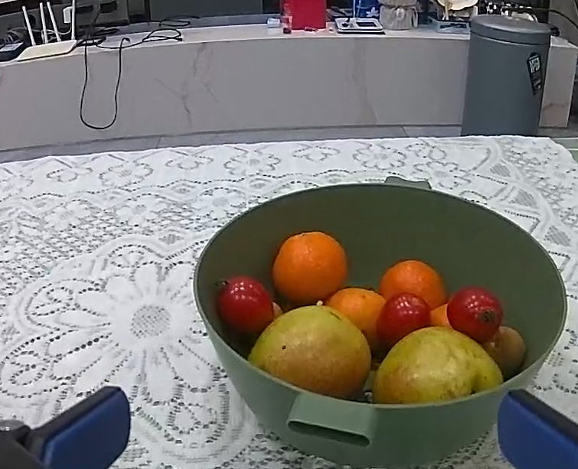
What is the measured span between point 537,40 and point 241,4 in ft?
3.40

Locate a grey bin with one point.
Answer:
(504, 73)

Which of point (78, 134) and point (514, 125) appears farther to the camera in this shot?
point (78, 134)

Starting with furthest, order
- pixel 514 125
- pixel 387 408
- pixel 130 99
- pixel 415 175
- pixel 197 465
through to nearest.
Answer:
1. pixel 130 99
2. pixel 514 125
3. pixel 415 175
4. pixel 197 465
5. pixel 387 408

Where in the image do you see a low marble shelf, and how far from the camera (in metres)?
(171, 77), 1.767 metres

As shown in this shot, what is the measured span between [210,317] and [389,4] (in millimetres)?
1784

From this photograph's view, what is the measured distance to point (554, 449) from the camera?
0.10 meters

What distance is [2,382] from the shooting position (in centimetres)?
34.2

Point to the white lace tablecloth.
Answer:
[20, 278]

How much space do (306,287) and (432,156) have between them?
13.62 inches

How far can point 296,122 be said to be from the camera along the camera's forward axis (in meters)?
1.86

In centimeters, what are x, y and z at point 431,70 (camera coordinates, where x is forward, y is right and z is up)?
(178.6, 46.0, 53.8)

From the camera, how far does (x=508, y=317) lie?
1.072ft

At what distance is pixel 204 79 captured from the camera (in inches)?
69.87

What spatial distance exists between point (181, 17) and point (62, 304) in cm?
177.9

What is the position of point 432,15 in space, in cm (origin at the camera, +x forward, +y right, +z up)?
(186.8, 49.6, 77.1)

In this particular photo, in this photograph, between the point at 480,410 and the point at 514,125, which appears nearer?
the point at 480,410

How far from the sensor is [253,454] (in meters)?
0.29

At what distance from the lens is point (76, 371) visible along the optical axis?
353 millimetres

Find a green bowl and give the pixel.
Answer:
(538, 323)

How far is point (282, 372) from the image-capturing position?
28.3 centimetres
